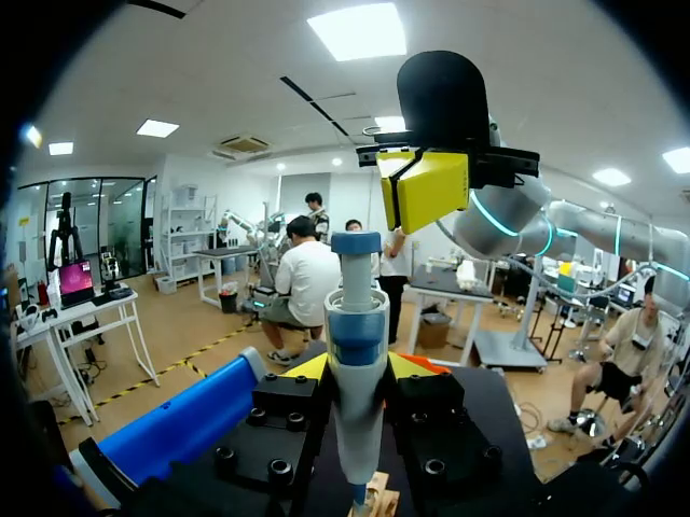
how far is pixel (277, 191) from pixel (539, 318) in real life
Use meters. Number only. 7.2
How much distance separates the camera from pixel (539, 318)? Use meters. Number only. 3.0
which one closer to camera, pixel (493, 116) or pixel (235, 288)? pixel (493, 116)
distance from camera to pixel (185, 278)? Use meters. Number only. 3.5
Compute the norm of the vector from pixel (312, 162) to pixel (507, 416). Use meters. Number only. 5.2
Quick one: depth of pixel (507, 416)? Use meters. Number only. 0.4
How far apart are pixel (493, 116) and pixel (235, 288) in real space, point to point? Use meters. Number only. 3.8
